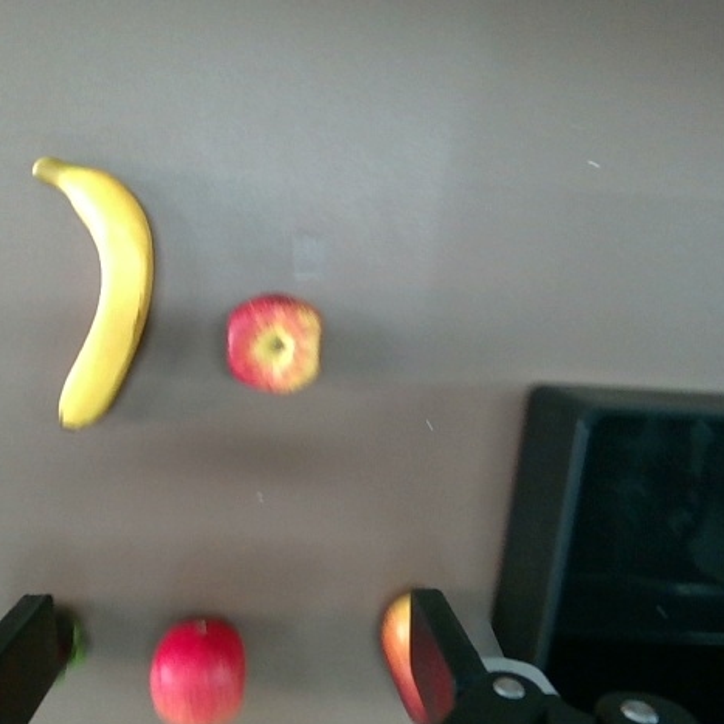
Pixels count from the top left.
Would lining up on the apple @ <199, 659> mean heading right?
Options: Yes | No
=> No
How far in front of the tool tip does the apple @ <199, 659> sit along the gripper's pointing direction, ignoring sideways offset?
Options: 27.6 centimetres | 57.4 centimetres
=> 27.6 centimetres
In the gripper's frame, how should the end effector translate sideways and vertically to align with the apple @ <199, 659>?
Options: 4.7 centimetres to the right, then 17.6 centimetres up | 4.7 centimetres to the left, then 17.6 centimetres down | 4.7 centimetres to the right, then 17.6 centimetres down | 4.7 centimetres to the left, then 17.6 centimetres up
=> 4.7 centimetres to the left, then 17.6 centimetres down
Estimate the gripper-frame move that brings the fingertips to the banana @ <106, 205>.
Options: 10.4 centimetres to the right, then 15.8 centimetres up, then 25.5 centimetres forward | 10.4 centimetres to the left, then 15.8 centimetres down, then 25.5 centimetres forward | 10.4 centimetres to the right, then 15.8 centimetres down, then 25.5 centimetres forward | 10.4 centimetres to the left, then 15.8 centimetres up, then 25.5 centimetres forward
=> 10.4 centimetres to the left, then 15.8 centimetres up, then 25.5 centimetres forward
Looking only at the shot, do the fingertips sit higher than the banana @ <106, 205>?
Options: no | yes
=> no
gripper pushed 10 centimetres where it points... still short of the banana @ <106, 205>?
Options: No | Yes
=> Yes
